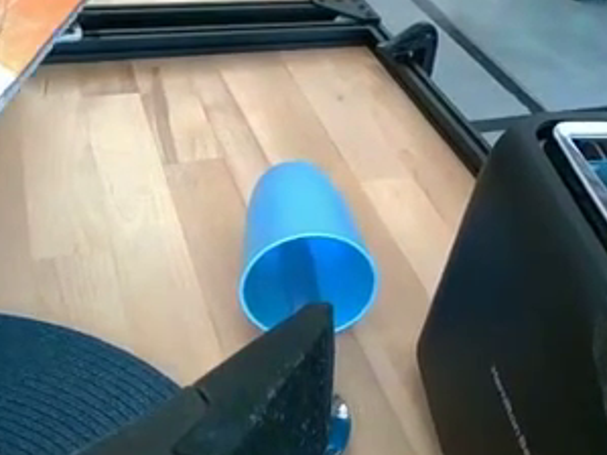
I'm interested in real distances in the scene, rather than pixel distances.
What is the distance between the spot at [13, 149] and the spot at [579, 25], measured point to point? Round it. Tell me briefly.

About 114 inches apart.

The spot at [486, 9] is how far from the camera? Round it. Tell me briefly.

About 113 inches.

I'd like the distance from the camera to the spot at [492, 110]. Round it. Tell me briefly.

Roughly 87 inches from the viewpoint.

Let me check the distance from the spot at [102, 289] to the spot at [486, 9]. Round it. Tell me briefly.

approx 111 inches

